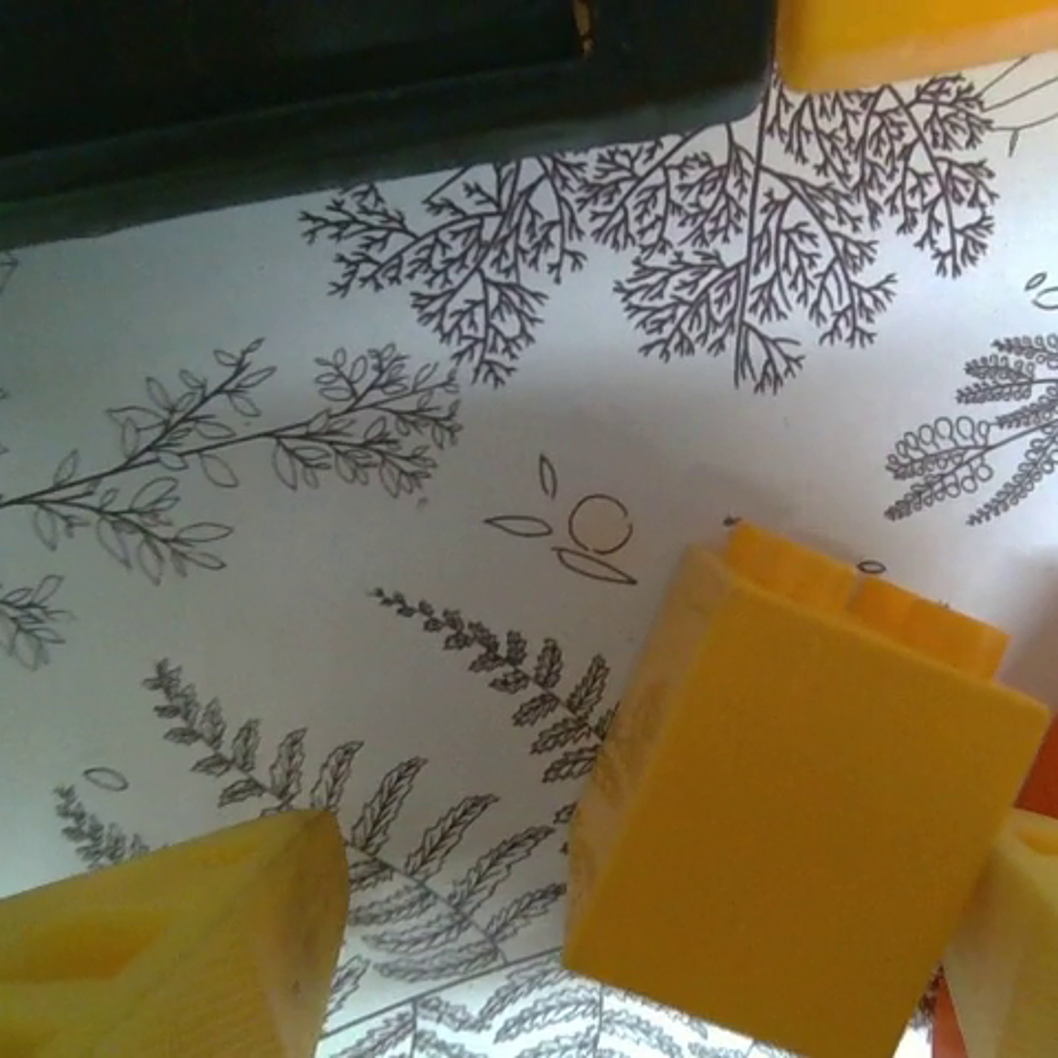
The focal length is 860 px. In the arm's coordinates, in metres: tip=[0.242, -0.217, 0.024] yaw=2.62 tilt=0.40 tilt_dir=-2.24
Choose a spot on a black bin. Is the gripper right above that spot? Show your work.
Black bin: pixel (239, 122)
Where the gripper would land: (636, 844)
Error right in the image ≈ -0.033 m
Error up in the image ≈ 0.069 m
Image right, in the arm's axes = (cos(yaw), sin(yaw)) = (cos(2.62), sin(2.62)) = (-0.867, 0.498)
Image up, in the arm's axes = (-sin(yaw), cos(yaw)) = (-0.498, -0.867)
Move = error right * image right + error up * image up = -0.033 * (-0.867, 0.498) + 0.069 * (-0.498, -0.867) = (-0.006, -0.076) m
Target = tip + move = (0.242, -0.217) + (-0.006, -0.076) = (0.236, -0.293) m
Length of the move = sqrt((-0.006)^2 + (-0.076)^2) = 0.076 m
Lined up (within 0.02 m)? 0.076 >= 0.02, so no
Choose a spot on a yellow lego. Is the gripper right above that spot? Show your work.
Yellow lego: pixel (790, 794)
Where the gripper would land: (636, 844)
Error right in the image ≈ 0.012 m
Error up in the image ≈ 0.011 m
Image right, in the arm's axes = (cos(yaw), sin(yaw)) = (cos(2.62), sin(2.62)) = (-0.867, 0.498)
Image up, in the arm's axes = (-sin(yaw), cos(yaw)) = (-0.498, -0.867)
Move = error right * image right + error up * image up = 0.012 * (-0.867, 0.498) + 0.011 * (-0.498, -0.867) = (-0.016, -0.004) m
Target = tip + move = (0.242, -0.217) + (-0.016, -0.004) = (0.226, -0.221) m
Length of the move = sqrt((-0.016)^2 + (-0.004)^2) = 0.016 m
Lined up (within 0.02 m)? 0.016 < 0.02, so yes
